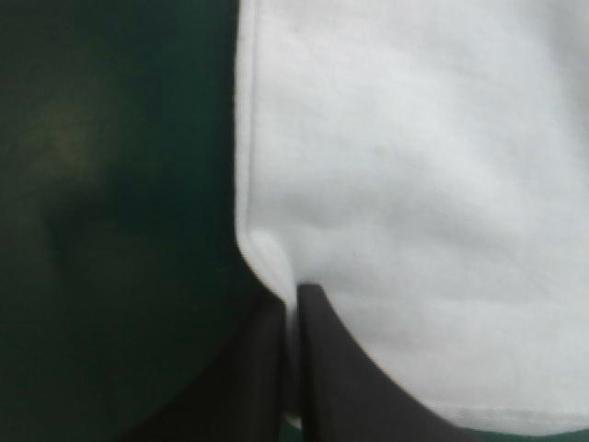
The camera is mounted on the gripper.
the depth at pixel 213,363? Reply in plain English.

It's about 8.1 centimetres away.

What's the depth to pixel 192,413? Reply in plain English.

That's 6.5 centimetres.

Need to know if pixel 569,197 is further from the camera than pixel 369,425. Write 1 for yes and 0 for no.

1

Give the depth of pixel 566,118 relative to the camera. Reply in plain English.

Close to 11.5 centimetres.

